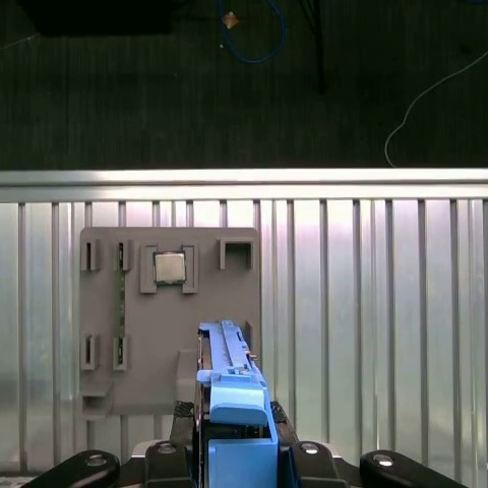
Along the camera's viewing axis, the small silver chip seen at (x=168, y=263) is 45.4 cm out.
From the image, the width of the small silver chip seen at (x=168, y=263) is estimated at 3.4 cm.
